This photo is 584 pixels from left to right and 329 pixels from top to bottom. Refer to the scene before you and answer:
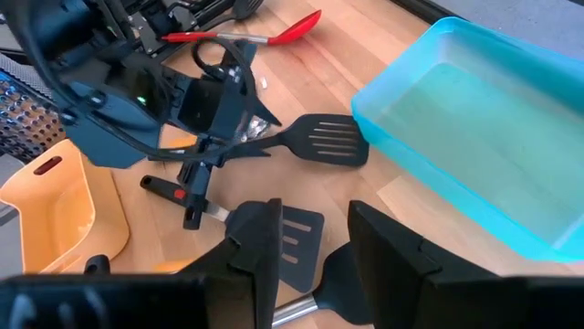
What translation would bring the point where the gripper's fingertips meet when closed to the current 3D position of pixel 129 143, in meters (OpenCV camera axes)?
(-0.143, -0.035, 0.132)

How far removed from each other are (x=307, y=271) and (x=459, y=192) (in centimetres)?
17.4

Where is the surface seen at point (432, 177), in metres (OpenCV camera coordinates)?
(0.157, 0.017, 0.326)

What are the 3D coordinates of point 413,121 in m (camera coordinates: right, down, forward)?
(0.164, -0.056, 0.394)

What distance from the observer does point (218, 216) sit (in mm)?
403

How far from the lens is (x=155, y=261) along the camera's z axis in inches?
16.01

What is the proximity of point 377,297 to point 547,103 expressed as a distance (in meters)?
0.41

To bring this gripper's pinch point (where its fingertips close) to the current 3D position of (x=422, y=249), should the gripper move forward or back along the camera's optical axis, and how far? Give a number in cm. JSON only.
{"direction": "back", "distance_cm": 4.0}

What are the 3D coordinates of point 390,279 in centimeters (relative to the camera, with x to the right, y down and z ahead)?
(2.5, 2.9, 7.4)

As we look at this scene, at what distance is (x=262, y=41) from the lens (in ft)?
1.79

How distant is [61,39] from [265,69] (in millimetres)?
328

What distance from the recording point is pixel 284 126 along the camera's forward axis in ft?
1.49

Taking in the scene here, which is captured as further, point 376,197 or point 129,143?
point 376,197

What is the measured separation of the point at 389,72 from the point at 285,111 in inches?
6.50

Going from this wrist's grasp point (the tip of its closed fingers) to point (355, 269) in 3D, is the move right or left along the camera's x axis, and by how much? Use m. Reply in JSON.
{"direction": "right", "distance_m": 0.058}

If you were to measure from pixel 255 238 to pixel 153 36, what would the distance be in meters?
0.69

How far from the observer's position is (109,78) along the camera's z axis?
0.754ft

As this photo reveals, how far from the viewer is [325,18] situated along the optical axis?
54.4 cm

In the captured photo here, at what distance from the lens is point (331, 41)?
0.51m

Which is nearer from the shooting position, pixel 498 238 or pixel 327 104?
pixel 498 238

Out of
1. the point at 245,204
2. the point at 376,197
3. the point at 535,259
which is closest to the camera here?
the point at 535,259

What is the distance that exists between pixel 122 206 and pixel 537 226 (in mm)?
549

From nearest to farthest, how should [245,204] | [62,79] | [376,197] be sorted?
[62,79] → [376,197] → [245,204]

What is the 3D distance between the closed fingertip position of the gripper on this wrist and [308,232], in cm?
22.1

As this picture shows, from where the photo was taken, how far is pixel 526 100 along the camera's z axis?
36.2cm

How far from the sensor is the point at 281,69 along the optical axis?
514mm

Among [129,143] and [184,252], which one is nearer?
[129,143]
